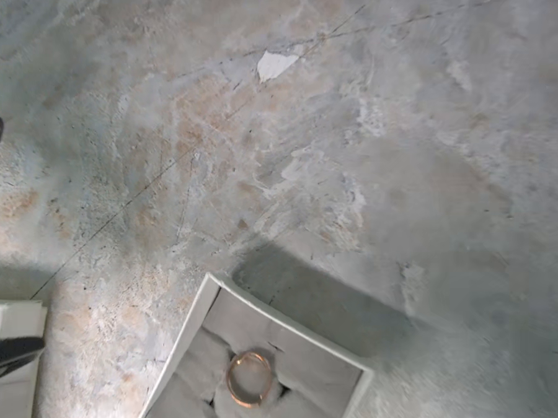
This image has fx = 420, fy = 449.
(1) the depth at the spot at pixel (x=374, y=192)? Round it.
Solution: Around 20 centimetres.
(2) What's the z-distance of the spot at pixel (x=468, y=207) from the camera? Round it.
Solution: Somewhere near 20 centimetres.
(3) Estimate the camera's range to the spot at pixel (x=87, y=165). Round it.
Solution: Looks like 23 centimetres.
(4) Ranking the spot at pixel (x=232, y=275) and the spot at pixel (x=115, y=43) by distance from the camera, which comes out farther?
Solution: the spot at pixel (x=115, y=43)
(5) Find the depth of the spot at pixel (x=65, y=49). Round it.
Solution: Around 25 centimetres.
(6) Please determine how far apart the spot at pixel (x=32, y=260) and the spot at pixel (x=65, y=49) are. Round it.
Solution: 13 centimetres or so.
